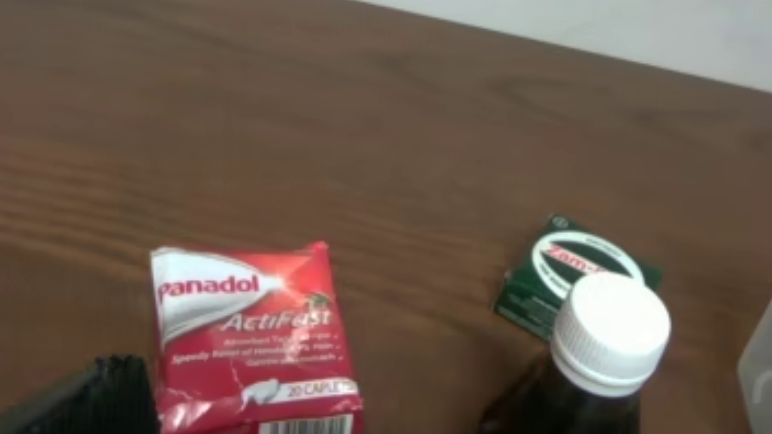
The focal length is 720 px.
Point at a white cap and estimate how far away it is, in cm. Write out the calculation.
Position in the image: (612, 318)
Edge pixels: (584, 386), (637, 280)
Span in the image = √((637 − 584)² + (386 − 280)²) = 119 px
Physical span ≈ 3.3 cm
Distance from the camera = focal length × physical span ÷ span in the image = 720 × 3.3 ÷ 119 = 20.0 cm
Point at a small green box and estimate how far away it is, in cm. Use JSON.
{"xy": [569, 253], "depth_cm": 34.8}
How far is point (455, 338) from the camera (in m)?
0.323
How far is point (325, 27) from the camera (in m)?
0.550
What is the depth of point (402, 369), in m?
0.303
